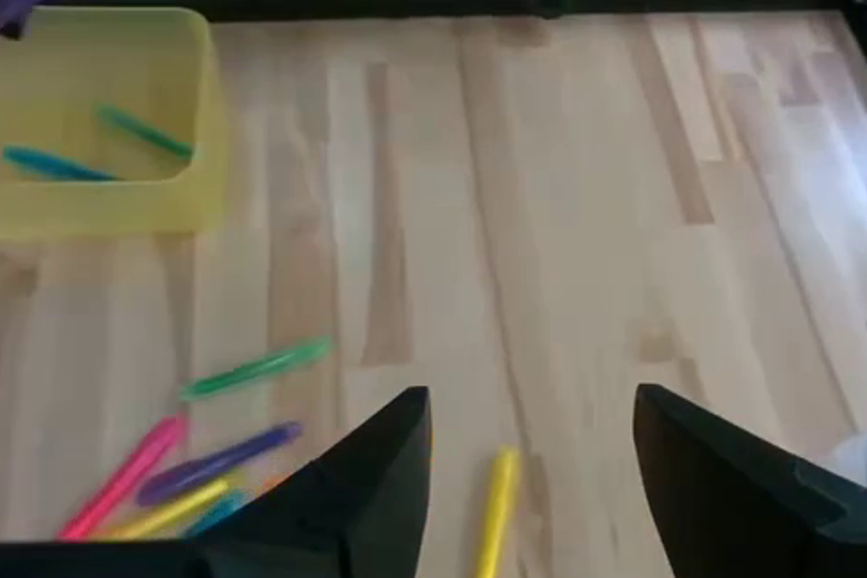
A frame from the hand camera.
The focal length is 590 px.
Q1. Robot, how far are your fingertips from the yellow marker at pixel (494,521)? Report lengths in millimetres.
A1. 234 millimetres

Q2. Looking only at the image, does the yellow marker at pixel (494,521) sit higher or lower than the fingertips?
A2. lower

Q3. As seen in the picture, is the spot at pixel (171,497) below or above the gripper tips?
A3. below

